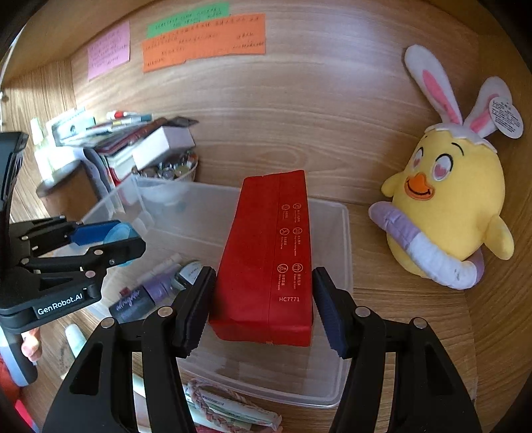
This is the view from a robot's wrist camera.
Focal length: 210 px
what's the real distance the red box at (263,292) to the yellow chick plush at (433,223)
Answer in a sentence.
Measured point to point, the red box at (263,292) and the yellow chick plush at (433,223) are 16.2 cm apart.
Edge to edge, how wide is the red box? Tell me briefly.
The estimated width of the red box is 5.1 cm.
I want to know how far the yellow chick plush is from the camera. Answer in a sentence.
The distance from the camera to the yellow chick plush is 13.9 cm.
